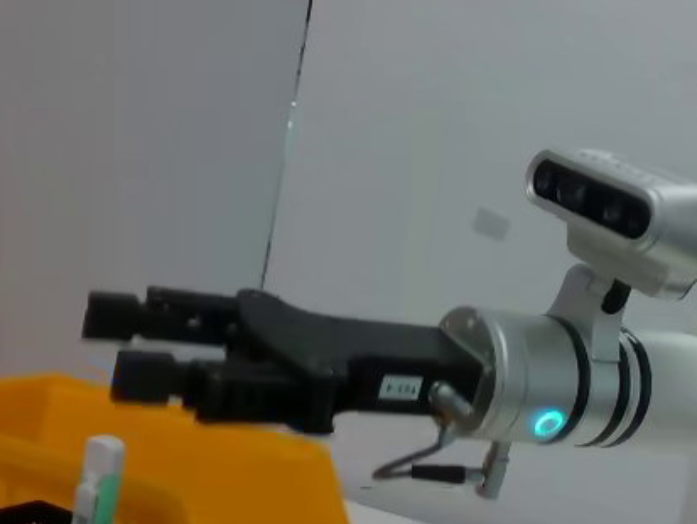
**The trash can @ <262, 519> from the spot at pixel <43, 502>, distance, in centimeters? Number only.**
16.4

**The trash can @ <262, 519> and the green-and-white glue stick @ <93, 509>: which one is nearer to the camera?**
green-and-white glue stick

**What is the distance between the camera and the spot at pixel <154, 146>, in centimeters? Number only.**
75.3

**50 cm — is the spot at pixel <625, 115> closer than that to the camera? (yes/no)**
No

